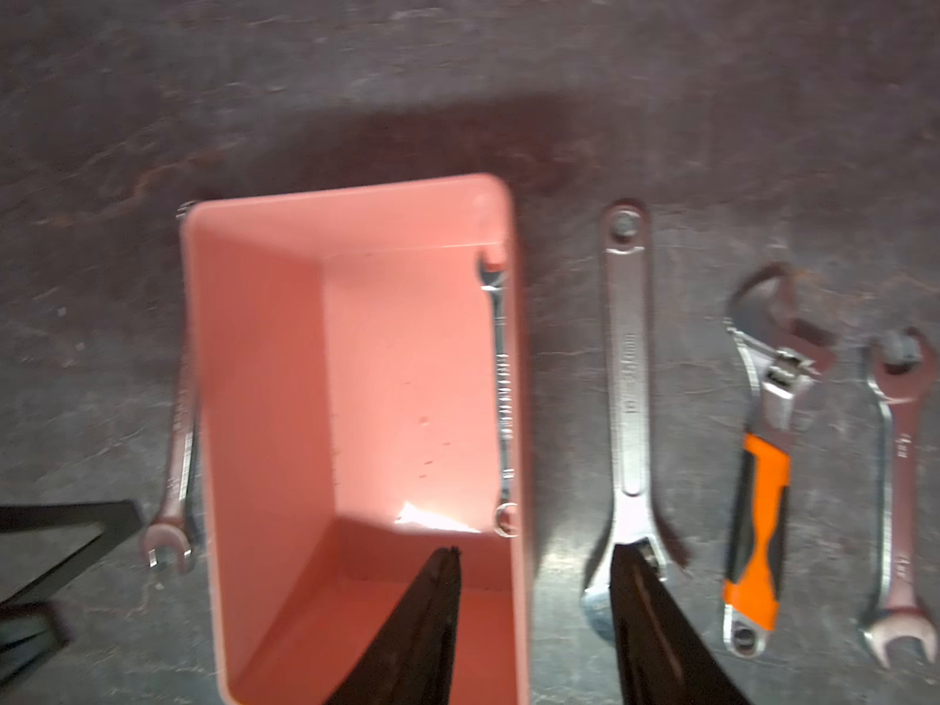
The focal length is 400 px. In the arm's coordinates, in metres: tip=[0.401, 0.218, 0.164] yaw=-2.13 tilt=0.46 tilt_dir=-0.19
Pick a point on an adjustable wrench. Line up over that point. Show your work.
Adjustable wrench: pixel (788, 361)
Going straight down, the gripper lands at: (575, 423)
Offset right in the picture: about 0.119 m
Offset up in the picture: about 0.040 m
Picture right, in the arm's axes = (cos(yaw), sin(yaw)) = (cos(-2.13), sin(-2.13)) = (-0.531, -0.848)
Picture up, in the arm's axes = (-sin(yaw), cos(yaw)) = (0.848, -0.531)
Move = offset right * picture right + offset up * picture up = 0.119 * (-0.531, -0.848) + 0.040 * (0.848, -0.531) = (-0.029, -0.122) m
Goal = tip + move = (0.401, 0.218) + (-0.029, -0.122) = (0.372, 0.096) m
Length of the move = sqrt((-0.029)^2 + (-0.122)^2) = 0.125 m
Lined up before moving (within 0.02 m)? 0.125 >= 0.02, so no
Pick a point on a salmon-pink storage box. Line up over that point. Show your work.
Salmon-pink storage box: pixel (338, 302)
Going straight down, the gripper lands at: (575, 423)
Offset right in the picture: about -0.161 m
Offset up in the picture: about 0.073 m
Picture right, in the arm's axes = (cos(yaw), sin(yaw)) = (cos(-2.13), sin(-2.13)) = (-0.531, -0.848)
Picture up, in the arm's axes = (-sin(yaw), cos(yaw)) = (0.848, -0.531)
Move = offset right * picture right + offset up * picture up = -0.161 * (-0.531, -0.848) + 0.073 * (0.848, -0.531) = (0.147, 0.098) m
Goal = tip + move = (0.401, 0.218) + (0.147, 0.098) = (0.548, 0.316) m
Length of the move = sqrt(0.147^2 + 0.098^2) = 0.177 m
Lined up before moving (within 0.02 m)? 0.177 >= 0.02, so no
